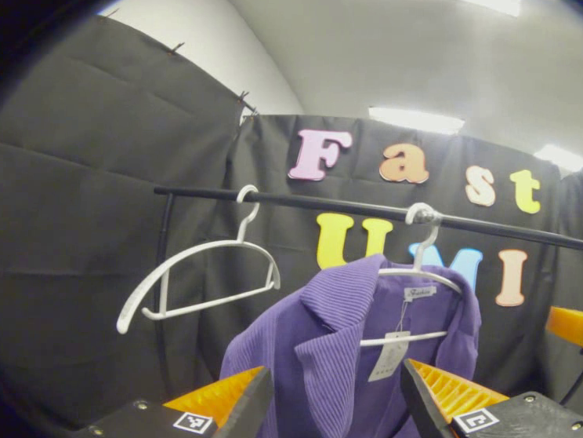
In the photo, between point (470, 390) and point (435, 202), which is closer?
point (470, 390)

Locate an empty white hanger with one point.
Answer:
(196, 283)

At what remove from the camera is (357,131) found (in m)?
1.327

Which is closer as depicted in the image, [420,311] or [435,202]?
[420,311]

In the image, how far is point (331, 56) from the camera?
7.664ft

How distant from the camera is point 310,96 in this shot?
11.158ft

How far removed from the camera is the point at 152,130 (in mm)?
970

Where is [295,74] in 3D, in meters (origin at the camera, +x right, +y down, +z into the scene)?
(-0.032, -2.235, 2.895)

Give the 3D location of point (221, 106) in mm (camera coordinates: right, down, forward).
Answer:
(-466, -805, 1394)

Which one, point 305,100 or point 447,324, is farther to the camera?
point 305,100

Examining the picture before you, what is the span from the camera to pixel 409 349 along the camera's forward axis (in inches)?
11.28

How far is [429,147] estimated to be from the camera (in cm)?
116.7

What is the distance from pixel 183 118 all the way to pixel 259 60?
1.808 meters

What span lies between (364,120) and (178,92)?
1079mm

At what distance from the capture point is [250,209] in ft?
4.135

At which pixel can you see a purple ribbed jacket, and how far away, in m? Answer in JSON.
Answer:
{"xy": [329, 377], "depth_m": 0.159}

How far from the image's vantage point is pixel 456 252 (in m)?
0.953

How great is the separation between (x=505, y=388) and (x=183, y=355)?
61.11 inches

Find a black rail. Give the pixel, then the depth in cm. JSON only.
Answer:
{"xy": [376, 209], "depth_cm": 32.1}

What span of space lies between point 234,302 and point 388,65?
9.908 feet
